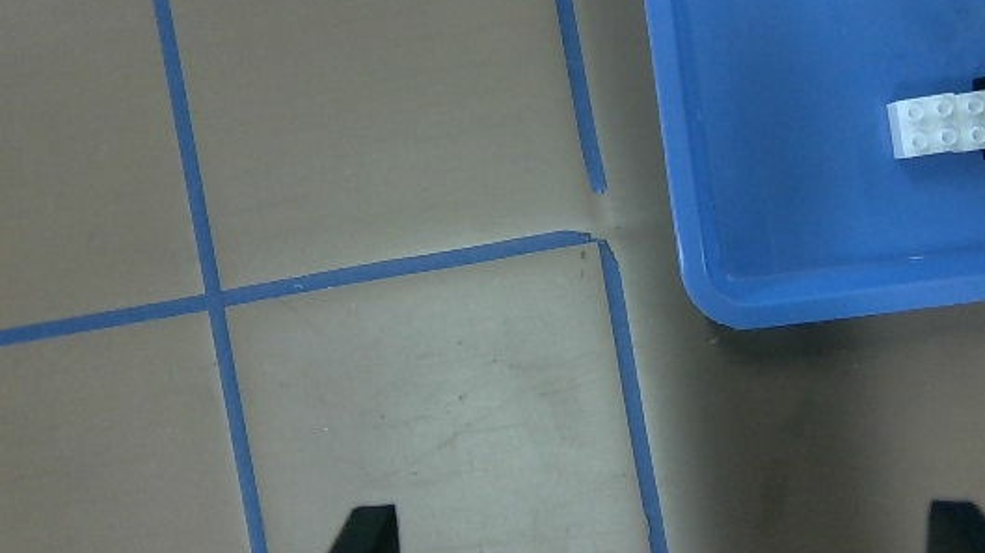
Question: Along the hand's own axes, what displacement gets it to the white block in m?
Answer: 0.196 m right, 0.069 m up, 0.324 m forward

